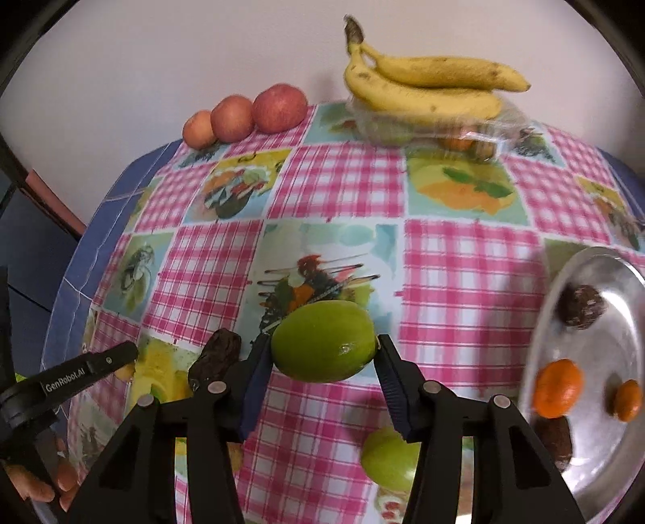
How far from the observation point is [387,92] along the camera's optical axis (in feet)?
0.573

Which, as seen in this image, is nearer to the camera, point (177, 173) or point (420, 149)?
point (420, 149)

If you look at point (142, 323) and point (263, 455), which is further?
point (142, 323)

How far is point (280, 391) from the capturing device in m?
0.158

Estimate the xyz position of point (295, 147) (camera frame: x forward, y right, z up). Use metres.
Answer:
(0.282, -0.033, 0.163)

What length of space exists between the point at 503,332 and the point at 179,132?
2.106 ft

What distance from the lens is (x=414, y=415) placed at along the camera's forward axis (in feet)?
0.220

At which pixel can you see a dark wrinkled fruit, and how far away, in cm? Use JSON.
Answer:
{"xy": [216, 357], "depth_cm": 15.3}

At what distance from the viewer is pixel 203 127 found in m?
0.320

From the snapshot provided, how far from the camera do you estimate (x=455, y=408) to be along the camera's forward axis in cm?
6.2

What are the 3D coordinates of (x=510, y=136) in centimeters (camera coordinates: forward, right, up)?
(16.4, 19.2, 14.2)

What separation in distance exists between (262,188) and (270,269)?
104 millimetres

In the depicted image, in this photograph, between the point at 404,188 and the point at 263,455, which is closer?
the point at 263,455

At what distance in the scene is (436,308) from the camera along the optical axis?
0.156 metres

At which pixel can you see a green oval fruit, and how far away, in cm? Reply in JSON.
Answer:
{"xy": [323, 341], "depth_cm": 9.9}

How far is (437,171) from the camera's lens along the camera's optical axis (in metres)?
0.207

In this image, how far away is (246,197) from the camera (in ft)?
0.823

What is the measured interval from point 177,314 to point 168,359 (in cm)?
4.6

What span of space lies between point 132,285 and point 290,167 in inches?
9.71

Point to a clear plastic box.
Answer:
(476, 135)

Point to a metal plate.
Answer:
(617, 347)
